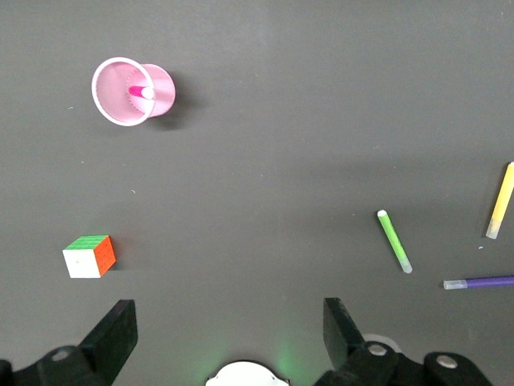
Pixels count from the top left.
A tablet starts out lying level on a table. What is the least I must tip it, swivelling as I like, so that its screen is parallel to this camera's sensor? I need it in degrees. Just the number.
20

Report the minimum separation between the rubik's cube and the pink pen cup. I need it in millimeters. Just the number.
243

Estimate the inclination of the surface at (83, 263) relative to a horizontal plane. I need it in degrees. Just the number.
1

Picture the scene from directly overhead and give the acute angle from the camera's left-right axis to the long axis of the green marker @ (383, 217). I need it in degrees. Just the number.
61

